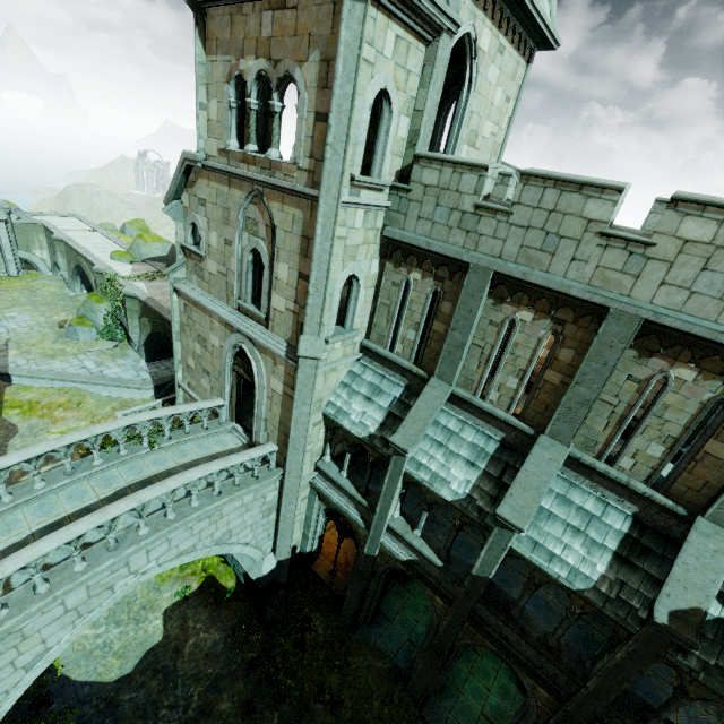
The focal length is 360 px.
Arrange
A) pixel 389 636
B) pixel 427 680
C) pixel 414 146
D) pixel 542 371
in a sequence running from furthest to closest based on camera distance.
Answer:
pixel 389 636, pixel 427 680, pixel 414 146, pixel 542 371

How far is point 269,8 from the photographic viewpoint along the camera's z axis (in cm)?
828

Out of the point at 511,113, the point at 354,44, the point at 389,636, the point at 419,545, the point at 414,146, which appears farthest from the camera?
the point at 389,636

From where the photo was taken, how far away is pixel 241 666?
1278cm

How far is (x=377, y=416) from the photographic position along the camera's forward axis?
11.4 metres

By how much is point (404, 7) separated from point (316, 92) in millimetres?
2423

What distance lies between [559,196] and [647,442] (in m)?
5.61

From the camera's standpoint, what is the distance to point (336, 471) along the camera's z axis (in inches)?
516

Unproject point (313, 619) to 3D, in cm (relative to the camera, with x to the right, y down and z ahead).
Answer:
(-190, 1018, 1431)

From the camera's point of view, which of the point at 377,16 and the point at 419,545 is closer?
the point at 377,16

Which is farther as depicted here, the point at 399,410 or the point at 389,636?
the point at 389,636

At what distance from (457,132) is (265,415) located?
11.1m

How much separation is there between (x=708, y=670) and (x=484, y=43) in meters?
15.8

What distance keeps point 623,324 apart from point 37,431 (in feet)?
87.6

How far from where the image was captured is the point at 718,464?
282 inches

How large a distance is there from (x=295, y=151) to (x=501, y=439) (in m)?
9.13

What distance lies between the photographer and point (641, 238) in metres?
6.88

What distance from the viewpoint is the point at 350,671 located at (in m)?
13.0

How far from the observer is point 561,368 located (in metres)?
8.56

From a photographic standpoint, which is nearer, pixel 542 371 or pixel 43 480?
pixel 542 371

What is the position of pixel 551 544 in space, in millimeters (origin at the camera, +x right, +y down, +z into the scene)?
(4490, 4329, 8578)

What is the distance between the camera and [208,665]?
41.6 ft

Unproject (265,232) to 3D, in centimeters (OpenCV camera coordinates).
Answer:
(-280, -375, 1047)
